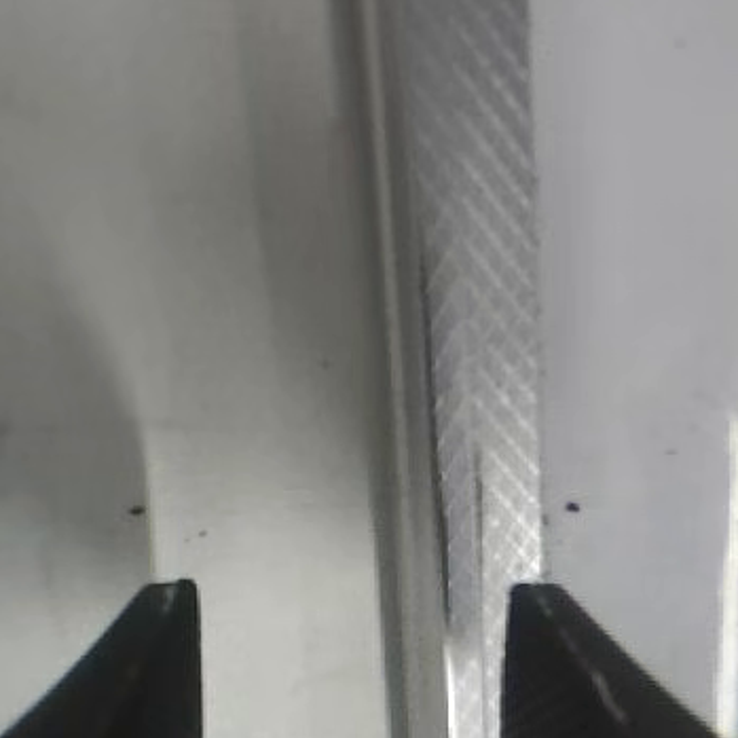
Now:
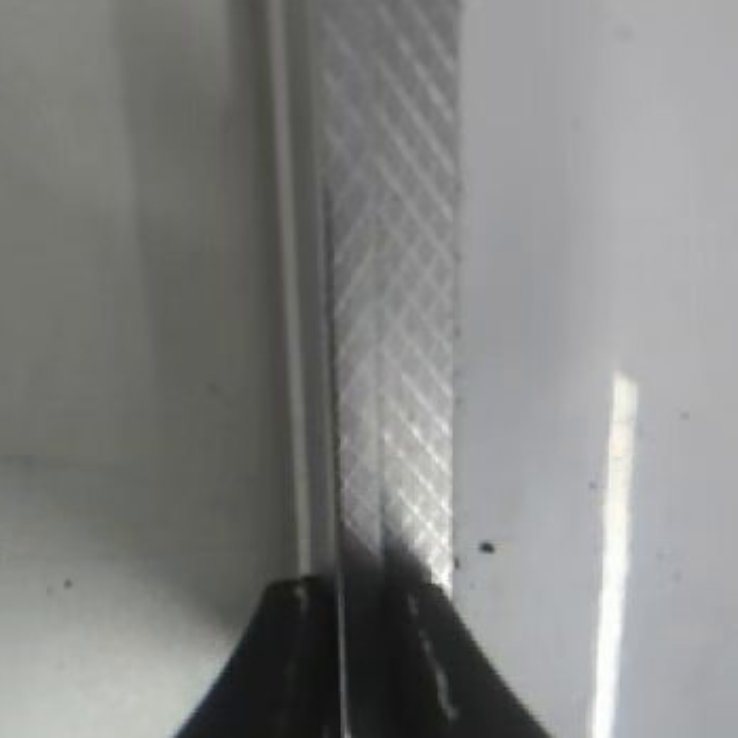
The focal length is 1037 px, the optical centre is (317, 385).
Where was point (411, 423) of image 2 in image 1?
[499, 391]
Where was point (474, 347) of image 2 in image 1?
[555, 326]
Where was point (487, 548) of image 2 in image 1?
[573, 508]
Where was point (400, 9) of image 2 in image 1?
[481, 29]
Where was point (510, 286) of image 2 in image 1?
[586, 271]
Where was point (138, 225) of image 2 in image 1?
[260, 222]
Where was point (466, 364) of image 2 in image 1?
[548, 341]
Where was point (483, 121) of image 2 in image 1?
[557, 124]
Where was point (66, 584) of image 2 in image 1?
[199, 536]
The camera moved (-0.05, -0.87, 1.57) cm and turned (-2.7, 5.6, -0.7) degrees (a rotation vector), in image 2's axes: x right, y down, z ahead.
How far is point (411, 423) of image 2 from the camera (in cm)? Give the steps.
In image 1: (499, 391)
Lens distortion: small
Corrected for the turn = (499, 391) rotated by (2.7, -5.6, 0.7) degrees = (396, 344)
Disparity in y = 344 - 423 = -79 px
Pixels from centre = 344 - 385 = -41 px
Depth = (focal length * move down - pixels from centre * move ahead) / disparity = (1037 * (-0.87) - (-41) * 1.57) / (-79) = (-902.19 - (-64.37)) / (-79) = -837.82 / (-79) = 10.6 cm
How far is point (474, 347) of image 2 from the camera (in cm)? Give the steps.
In image 1: (555, 326)
Lens distortion: small
Corrected for the turn = (555, 326) rotated by (2.7, -5.6, 0.7) degrees = (452, 280)
Disparity in y = 280 - 347 = -67 px
Pixels from centre = 280 - 385 = -105 px
Depth = (focal length * move down - pixels from centre * move ahead) / disparity = (1037 * (-0.87) - (-105) * 1.57) / (-67) = (-902.19 - (-164.85)) / (-67) = -737.34 / (-67) = 11.0 cm
